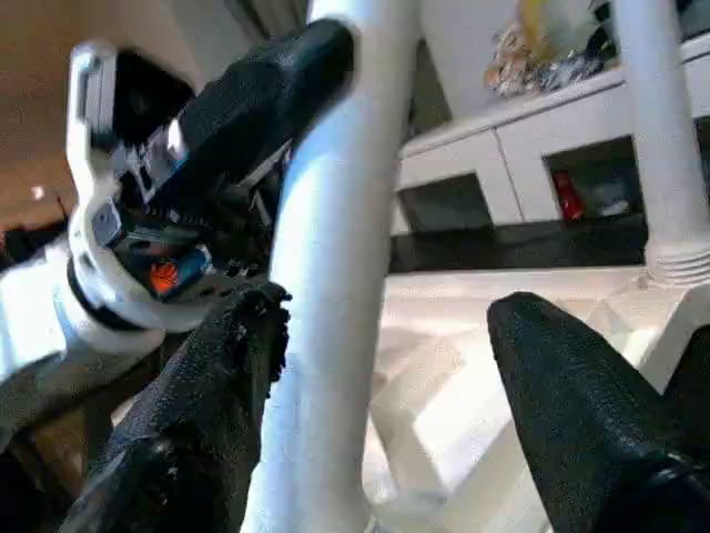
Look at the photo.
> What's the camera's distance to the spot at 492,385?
37.3 cm.
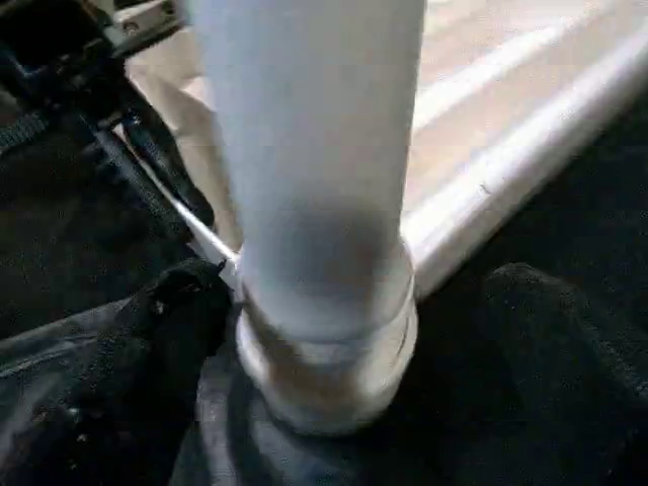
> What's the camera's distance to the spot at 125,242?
22.2 cm.
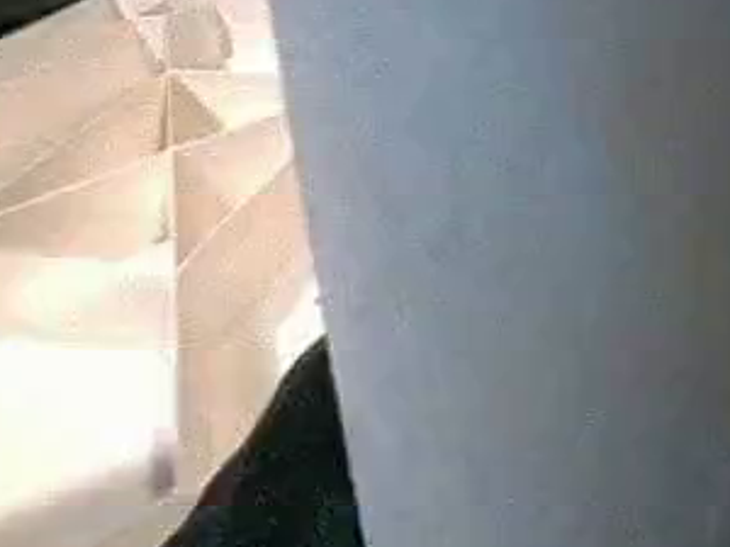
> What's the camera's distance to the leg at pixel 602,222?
4.4 cm.
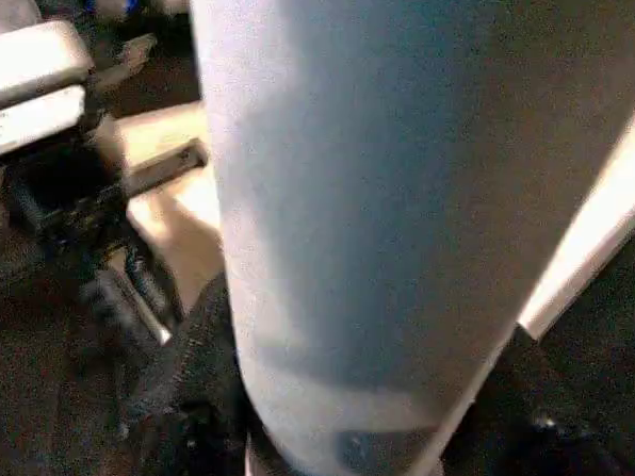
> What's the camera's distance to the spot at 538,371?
7.4 cm.
